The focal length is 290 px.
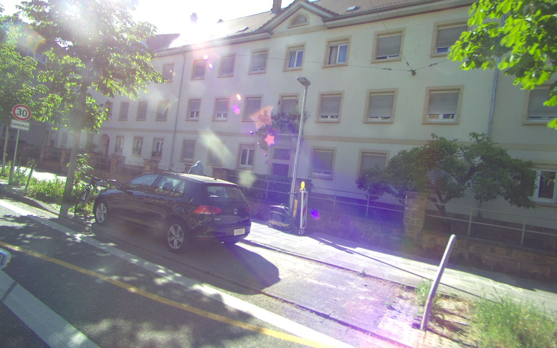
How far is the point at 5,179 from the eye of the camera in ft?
39.6

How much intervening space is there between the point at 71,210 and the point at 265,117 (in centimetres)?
1086

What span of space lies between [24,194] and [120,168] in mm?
6587

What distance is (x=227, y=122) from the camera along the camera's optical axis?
766 inches

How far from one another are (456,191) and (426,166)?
3.80ft

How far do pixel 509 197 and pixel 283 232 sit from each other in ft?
27.1

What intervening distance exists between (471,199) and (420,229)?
628cm

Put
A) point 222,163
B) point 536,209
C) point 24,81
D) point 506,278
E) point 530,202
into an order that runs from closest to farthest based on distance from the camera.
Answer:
point 506,278, point 530,202, point 536,209, point 24,81, point 222,163

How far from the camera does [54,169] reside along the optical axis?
18.8m

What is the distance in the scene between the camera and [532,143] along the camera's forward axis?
1125 cm

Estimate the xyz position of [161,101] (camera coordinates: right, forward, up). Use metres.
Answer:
(-9.64, 23.28, 6.24)

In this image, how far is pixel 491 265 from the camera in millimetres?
6774

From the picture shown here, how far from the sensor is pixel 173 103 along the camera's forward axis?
2248cm

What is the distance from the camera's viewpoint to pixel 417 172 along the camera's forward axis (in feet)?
31.9

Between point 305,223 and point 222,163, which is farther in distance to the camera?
point 222,163

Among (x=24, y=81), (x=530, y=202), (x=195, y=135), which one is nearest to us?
(x=530, y=202)

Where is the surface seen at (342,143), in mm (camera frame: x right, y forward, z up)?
(3347, 15188, 1941)

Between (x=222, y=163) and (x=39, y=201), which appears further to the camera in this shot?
(x=222, y=163)

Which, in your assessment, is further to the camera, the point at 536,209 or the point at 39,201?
the point at 536,209

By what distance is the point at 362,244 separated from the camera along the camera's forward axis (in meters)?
8.25

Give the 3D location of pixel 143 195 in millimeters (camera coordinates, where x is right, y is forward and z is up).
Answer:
(-2904, 6079, -286)

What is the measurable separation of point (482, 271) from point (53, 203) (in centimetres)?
1176

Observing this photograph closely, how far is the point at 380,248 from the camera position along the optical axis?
26.1 ft
